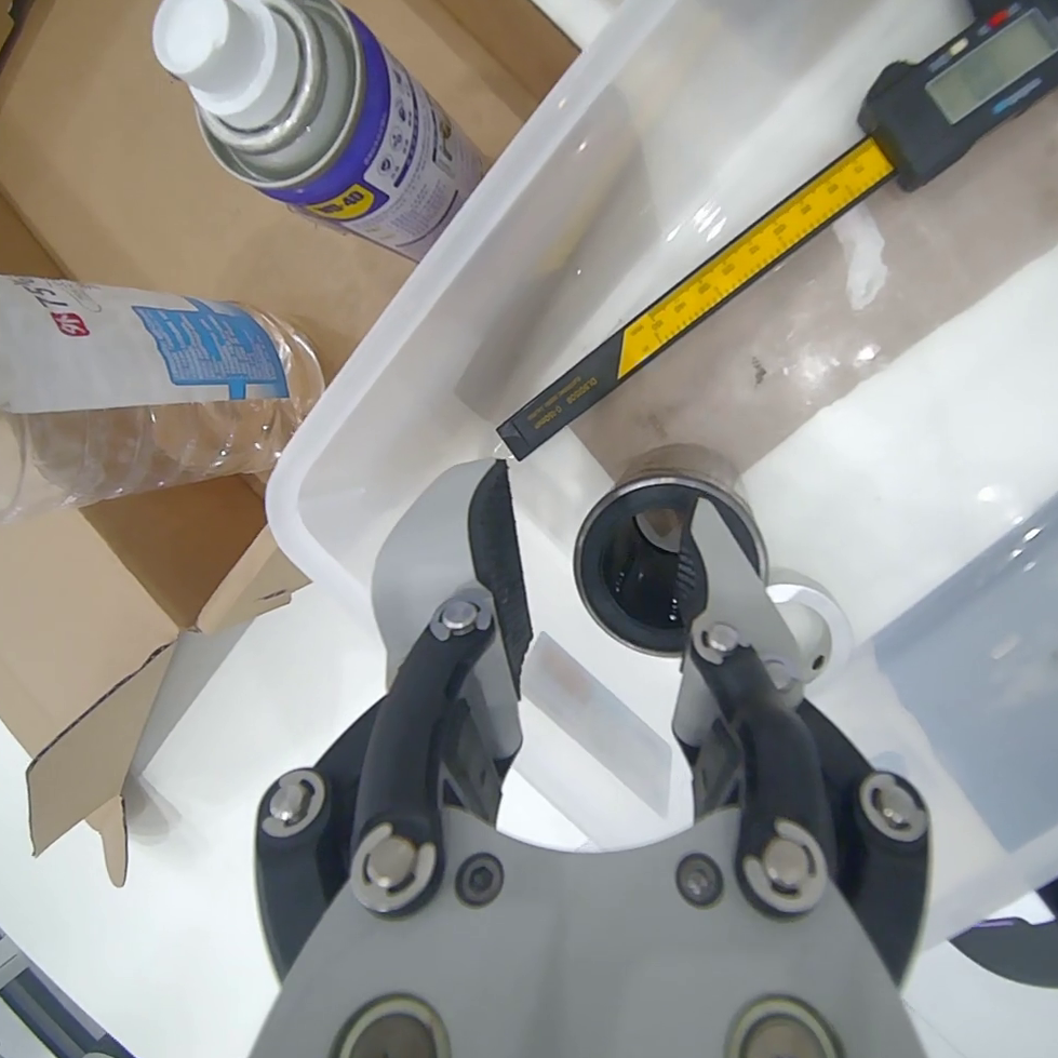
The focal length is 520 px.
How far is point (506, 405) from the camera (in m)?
0.204
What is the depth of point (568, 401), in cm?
19.3
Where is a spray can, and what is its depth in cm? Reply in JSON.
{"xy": [304, 107], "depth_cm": 9.6}
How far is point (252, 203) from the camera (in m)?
0.205
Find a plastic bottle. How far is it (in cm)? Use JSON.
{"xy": [83, 392], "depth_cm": 12.4}
